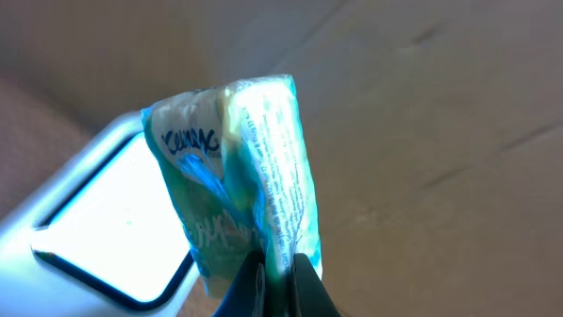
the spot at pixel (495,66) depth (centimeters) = 17.7
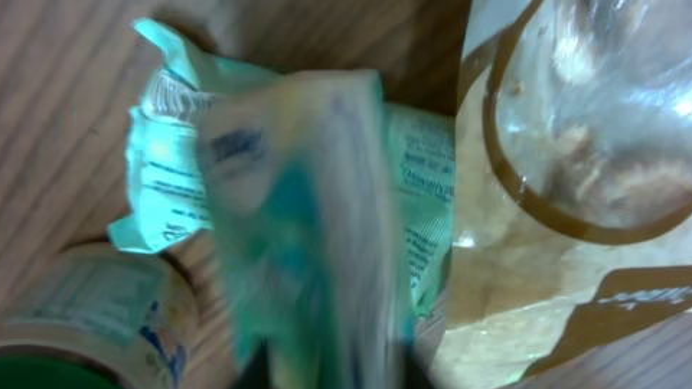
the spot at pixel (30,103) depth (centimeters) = 16.2
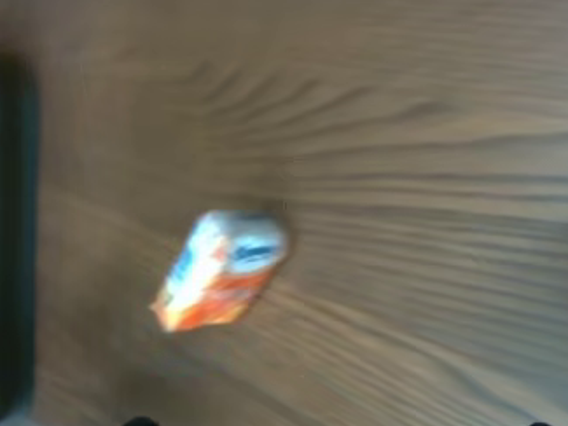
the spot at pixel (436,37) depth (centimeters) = 27.7
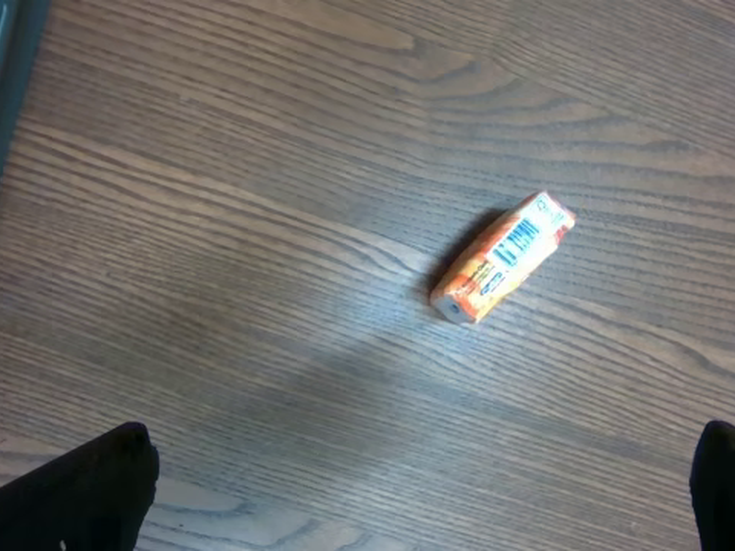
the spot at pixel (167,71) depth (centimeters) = 28.9
